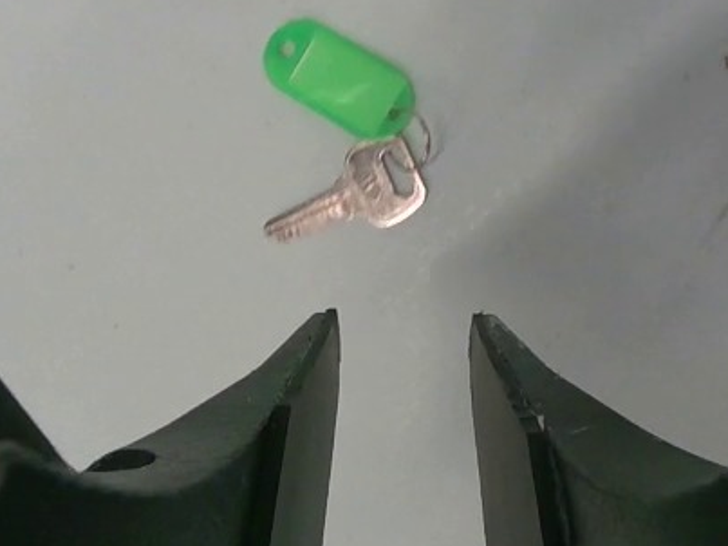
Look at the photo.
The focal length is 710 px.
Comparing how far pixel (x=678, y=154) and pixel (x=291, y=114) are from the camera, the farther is pixel (x=291, y=114).
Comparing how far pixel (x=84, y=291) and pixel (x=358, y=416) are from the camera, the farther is pixel (x=84, y=291).
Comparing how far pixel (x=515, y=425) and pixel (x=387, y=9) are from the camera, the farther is pixel (x=387, y=9).
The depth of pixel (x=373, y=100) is 198mm.
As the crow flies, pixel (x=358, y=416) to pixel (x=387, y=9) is 120mm.
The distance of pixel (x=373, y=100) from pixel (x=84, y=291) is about 126mm.
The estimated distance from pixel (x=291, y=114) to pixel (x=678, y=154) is 109mm.
